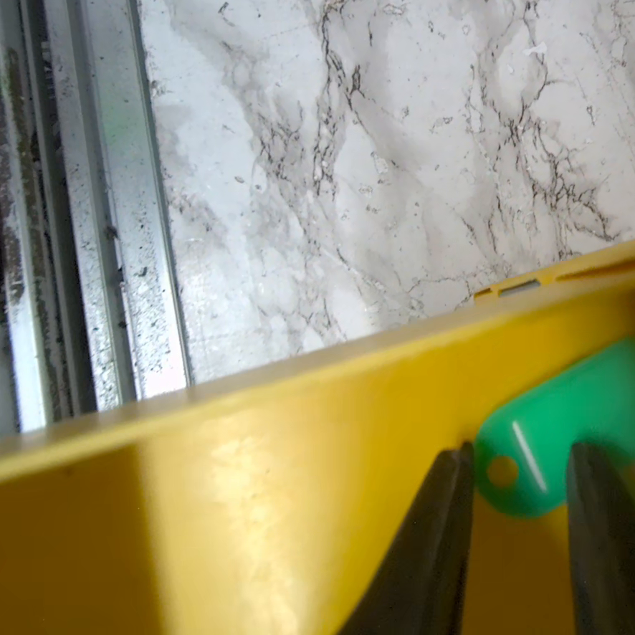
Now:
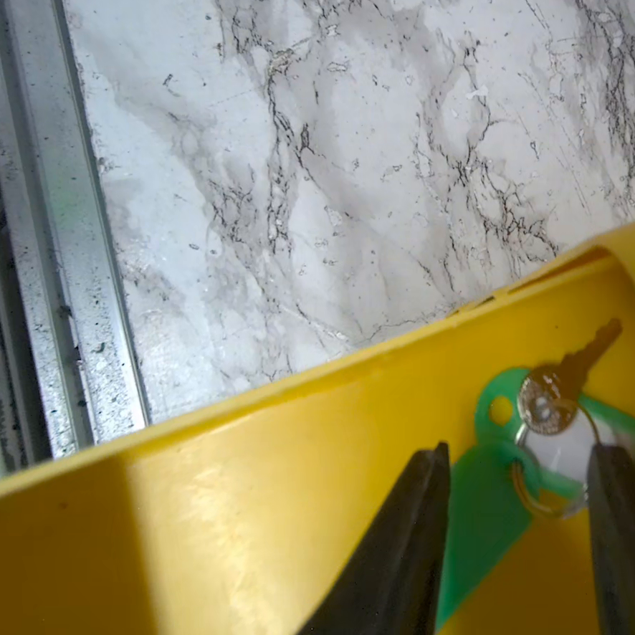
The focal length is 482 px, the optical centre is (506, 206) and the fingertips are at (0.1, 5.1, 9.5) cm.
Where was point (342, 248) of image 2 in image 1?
[387, 197]
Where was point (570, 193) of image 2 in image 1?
[624, 164]
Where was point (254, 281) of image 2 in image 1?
[297, 221]
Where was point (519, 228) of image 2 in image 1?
[568, 196]
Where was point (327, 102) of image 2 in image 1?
[380, 45]
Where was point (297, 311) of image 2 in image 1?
[337, 256]
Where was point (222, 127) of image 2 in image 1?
[274, 62]
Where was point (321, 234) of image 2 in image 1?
[366, 180]
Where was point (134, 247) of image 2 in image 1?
[181, 174]
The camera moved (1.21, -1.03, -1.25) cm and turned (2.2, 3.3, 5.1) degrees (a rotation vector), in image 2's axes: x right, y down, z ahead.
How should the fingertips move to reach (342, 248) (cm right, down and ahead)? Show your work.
Same point in image 1: (387, 197)
Lens distortion: small, but non-square pixels can throw off triangulation
Depth ≈ 26.5 cm
Right of the camera = (x - centre x) × depth / focal length = (342 - 506) × 26.5 / 482 = -9.0 cm
Down from the camera = (y - centre y) × depth / focal length = (248 - 206) × 26.5 / 482 = 2.3 cm
From the fingertips = (right, down, depth) - fingertips = (-9.0, 2.3, 26.5) - (0.1, 5.1, 9.5) = (-9.1, -2.8, 17.0) cm
If I closed now, would that point be between the fingertips? no
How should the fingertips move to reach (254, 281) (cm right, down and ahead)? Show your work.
Same point in image 1: (297, 221)
Lens distortion: small, but non-square pixels can throw off triangulation
Depth ≈ 25.1 cm
Right of the camera ≈ -13.1 cm
Down from the camera ≈ 3.6 cm
From the fingertips = (right, down, depth) - fingertips = (-13.1, 3.6, 25.1) - (0.1, 5.1, 9.5) = (-13.2, -1.5, 15.6) cm
If I closed now, would that point be between the fingertips? no
